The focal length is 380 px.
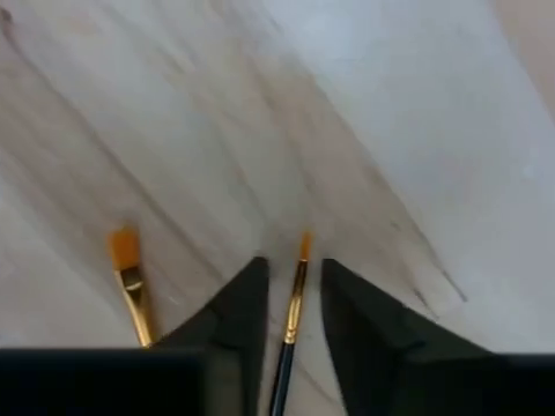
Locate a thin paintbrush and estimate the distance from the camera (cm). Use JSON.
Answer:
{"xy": [293, 312], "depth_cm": 9.8}

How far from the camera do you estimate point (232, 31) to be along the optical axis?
0.078 metres

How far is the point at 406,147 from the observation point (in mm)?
87

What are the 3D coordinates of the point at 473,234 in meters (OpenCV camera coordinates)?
(0.048, 0.006, 0.095)

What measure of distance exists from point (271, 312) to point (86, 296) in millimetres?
48

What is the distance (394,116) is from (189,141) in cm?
4.6

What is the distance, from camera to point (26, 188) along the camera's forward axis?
85 mm

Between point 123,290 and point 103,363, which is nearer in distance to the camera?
point 103,363

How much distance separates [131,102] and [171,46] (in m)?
0.015

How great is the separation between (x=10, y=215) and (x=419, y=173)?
98 millimetres

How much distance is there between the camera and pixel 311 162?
8.7 cm

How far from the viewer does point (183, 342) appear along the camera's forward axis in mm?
60

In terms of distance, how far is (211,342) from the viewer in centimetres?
6.0

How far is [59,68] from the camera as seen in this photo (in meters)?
0.078

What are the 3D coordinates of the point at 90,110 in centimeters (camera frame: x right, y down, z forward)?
(-4.1, -2.2, 8.1)

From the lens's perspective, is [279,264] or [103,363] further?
[279,264]

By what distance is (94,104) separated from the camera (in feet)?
0.264
